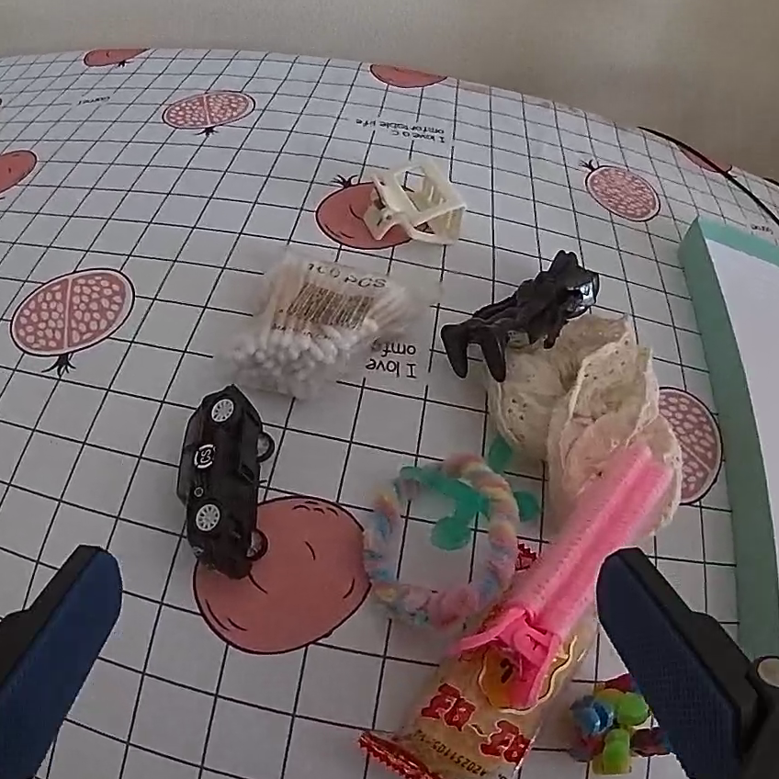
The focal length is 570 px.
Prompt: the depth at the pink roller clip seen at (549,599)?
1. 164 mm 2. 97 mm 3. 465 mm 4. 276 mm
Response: 1

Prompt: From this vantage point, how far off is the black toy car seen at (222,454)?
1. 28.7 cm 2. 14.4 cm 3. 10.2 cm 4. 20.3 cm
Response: 4

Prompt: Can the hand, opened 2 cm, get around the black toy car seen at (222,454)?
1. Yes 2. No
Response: 2

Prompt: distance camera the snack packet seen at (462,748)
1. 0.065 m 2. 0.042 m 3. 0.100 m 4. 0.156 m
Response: 4

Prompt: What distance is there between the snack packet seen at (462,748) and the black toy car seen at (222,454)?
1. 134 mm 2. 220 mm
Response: 1

